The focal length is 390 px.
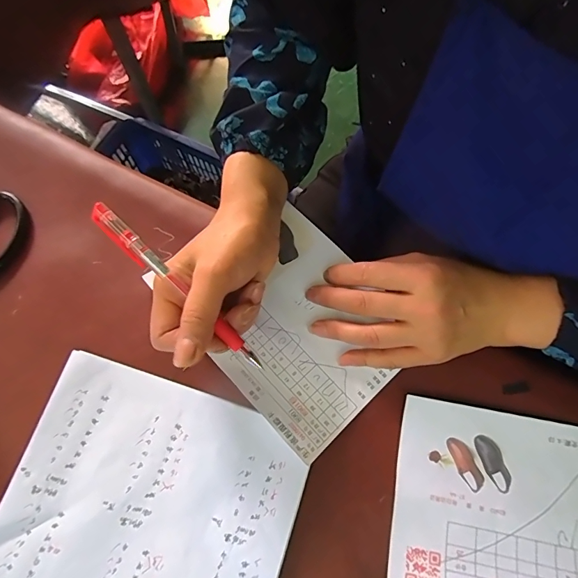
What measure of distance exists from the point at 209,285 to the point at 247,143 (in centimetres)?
12.7

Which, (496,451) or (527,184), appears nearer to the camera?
(527,184)

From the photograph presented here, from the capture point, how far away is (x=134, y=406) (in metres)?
0.315

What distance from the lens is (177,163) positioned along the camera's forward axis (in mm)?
1057

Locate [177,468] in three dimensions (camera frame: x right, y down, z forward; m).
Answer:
(-0.086, 0.139, 0.304)

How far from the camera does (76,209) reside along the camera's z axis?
374mm

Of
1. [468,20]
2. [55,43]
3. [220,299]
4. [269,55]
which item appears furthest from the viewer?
[55,43]

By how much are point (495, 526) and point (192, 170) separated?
961mm

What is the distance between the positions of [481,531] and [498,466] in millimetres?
48

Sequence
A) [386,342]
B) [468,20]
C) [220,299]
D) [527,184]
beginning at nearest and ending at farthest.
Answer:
[468,20], [527,184], [220,299], [386,342]

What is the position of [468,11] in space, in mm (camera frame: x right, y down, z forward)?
(80, -124, 176)

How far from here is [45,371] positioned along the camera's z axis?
32.7 centimetres

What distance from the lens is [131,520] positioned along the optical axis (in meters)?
0.292

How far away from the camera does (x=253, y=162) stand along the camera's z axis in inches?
12.15

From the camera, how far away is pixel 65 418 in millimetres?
309

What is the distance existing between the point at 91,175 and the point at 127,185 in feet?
0.131

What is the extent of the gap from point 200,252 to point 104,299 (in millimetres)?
127

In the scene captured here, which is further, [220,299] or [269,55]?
[269,55]

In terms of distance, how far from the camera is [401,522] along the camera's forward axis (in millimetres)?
288

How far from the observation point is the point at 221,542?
0.287 metres

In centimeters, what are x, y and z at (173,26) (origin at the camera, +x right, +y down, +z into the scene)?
(-42.6, -96.5, 144.2)

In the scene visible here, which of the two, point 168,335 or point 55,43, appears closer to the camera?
point 168,335

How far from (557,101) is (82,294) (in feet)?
1.171
